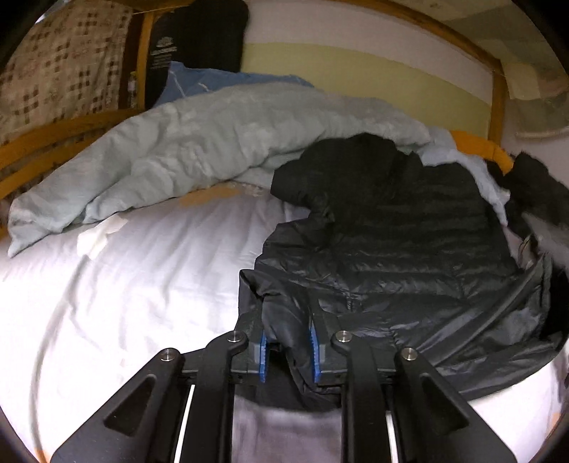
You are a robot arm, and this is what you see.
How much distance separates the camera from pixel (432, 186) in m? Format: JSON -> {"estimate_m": 0.398}
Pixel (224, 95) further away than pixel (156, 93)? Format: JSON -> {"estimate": false}
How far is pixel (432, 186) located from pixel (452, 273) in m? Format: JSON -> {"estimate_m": 0.248}
